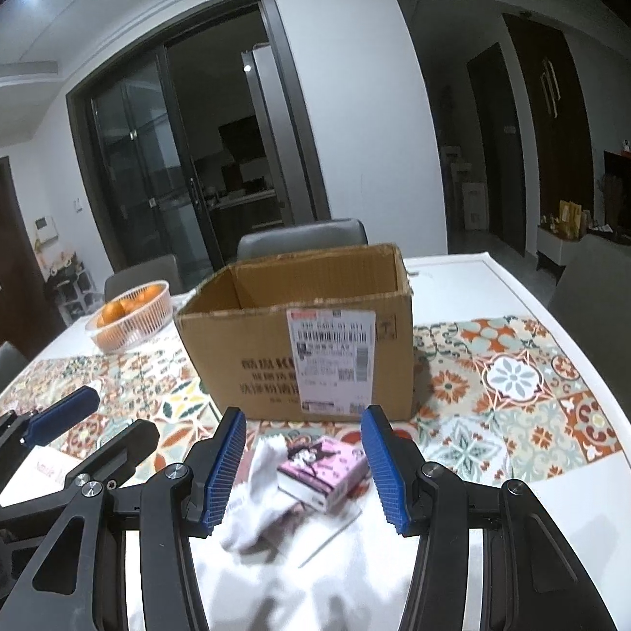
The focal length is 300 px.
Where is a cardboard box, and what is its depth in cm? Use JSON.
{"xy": [298, 334], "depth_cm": 25.8}
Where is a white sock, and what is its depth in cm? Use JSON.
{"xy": [254, 500], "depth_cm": 21.5}
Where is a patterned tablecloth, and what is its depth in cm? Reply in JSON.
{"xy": [516, 388], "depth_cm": 28.5}
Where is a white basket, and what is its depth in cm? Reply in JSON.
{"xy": [131, 316], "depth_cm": 57.3}
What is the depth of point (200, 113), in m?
2.809
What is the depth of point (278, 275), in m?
0.389
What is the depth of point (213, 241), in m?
1.693
